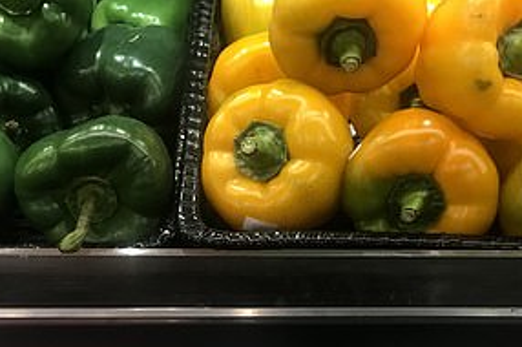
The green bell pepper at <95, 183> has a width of 8 centimeters.
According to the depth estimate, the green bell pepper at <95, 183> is 69 centimeters from the camera.
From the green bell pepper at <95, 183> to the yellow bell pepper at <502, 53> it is 22 centimeters.
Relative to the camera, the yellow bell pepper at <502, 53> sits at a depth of 69 centimeters.
